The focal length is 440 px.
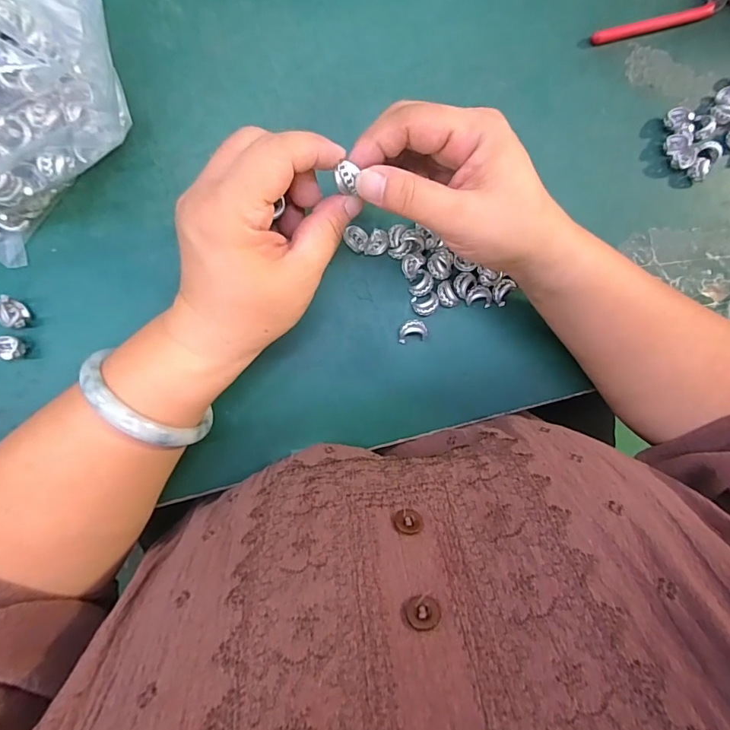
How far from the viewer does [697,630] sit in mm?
150

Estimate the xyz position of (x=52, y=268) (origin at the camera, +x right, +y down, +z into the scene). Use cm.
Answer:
(-18.8, -6.1, 28.9)

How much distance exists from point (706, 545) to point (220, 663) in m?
0.190

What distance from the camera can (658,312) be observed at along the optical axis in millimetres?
232

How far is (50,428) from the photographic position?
227 mm

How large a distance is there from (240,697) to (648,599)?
0.483ft

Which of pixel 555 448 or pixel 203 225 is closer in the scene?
pixel 203 225

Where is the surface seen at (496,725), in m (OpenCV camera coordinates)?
(0.044, 0.116, 0.148)

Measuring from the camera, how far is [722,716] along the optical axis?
0.445 feet

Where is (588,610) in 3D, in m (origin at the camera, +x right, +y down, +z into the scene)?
(0.084, 0.090, 0.163)

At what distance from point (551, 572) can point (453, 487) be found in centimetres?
5.5

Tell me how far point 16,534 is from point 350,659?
0.163 m

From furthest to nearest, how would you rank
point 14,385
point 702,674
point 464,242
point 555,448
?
1. point 14,385
2. point 555,448
3. point 464,242
4. point 702,674

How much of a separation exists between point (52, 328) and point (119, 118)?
131 mm

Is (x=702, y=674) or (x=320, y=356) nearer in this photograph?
(x=702, y=674)

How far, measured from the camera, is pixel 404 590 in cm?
18.2

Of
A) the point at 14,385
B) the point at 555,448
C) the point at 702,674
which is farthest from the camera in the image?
the point at 14,385

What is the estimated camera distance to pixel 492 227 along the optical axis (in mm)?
201

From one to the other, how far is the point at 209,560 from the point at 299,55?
0.307 m

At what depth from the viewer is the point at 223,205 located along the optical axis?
187 millimetres

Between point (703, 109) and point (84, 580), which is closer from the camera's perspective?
point (84, 580)

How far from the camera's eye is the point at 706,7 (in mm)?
290

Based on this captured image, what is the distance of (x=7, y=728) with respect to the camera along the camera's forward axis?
19.4 cm
